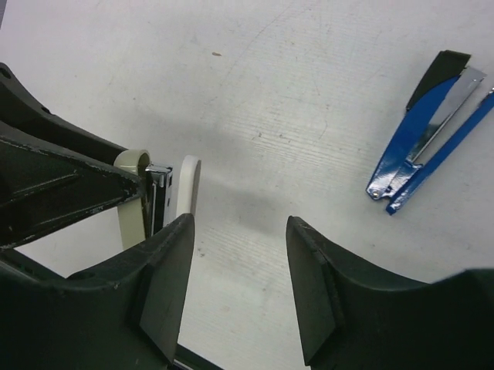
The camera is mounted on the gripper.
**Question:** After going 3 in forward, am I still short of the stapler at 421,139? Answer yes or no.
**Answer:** Yes.

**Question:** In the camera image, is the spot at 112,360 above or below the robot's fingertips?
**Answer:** Below.

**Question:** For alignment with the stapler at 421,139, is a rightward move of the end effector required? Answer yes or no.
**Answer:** Yes.

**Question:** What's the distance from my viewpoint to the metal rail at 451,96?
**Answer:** 10.1 in.

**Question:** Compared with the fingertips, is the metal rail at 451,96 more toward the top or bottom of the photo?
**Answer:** Top.

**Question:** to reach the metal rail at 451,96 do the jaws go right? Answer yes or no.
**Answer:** Yes.

